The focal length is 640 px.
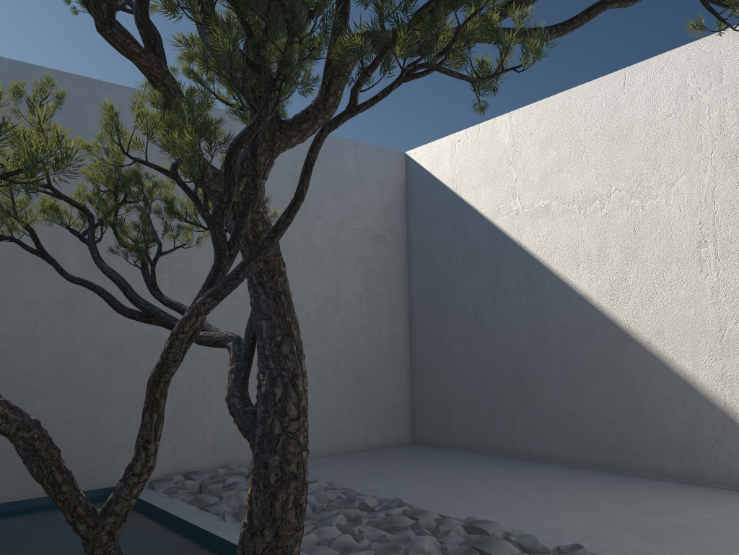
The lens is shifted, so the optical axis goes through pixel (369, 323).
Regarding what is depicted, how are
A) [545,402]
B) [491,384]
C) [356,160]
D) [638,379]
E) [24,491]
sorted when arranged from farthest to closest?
[356,160] → [491,384] → [545,402] → [638,379] → [24,491]

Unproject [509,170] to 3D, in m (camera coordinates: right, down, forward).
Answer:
(1.12, -1.22, 5.12)

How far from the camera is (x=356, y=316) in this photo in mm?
5631

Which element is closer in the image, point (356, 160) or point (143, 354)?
point (143, 354)

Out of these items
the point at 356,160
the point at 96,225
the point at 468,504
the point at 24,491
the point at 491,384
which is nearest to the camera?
the point at 96,225

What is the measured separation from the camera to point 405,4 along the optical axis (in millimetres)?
1130

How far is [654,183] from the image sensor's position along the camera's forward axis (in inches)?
165

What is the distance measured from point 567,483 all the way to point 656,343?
1.08 m

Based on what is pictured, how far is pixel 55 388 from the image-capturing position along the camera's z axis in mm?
4087

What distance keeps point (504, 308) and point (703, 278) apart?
1559 millimetres

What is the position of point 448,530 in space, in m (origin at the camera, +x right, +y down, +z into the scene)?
(0.37, 0.96, 2.99)

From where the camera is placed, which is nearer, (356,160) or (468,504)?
(468,504)

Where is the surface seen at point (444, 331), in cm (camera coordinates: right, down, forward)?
(67, 7, 566)

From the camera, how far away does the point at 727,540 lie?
9.23 ft

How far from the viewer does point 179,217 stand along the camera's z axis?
203cm

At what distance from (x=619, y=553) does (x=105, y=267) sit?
2293 mm

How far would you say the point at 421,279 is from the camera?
5.90 metres

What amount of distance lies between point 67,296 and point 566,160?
3610 mm

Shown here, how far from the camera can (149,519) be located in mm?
3581

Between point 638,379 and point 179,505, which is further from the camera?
point 638,379

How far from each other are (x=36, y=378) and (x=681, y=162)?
430cm

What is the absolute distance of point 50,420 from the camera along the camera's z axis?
4.06 m

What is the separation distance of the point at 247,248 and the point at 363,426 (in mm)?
3986
